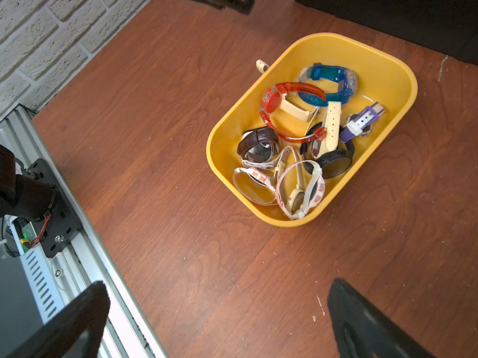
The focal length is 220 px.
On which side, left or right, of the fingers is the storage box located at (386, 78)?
It's right for the storage box located at (386, 78).
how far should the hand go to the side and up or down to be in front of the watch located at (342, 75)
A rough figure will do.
Shift 7 in right and 2 in up.
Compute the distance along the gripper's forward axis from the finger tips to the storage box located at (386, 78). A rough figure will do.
It's 10 in.
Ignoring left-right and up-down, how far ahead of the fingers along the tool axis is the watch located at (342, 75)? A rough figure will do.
11 in along the approach axis.
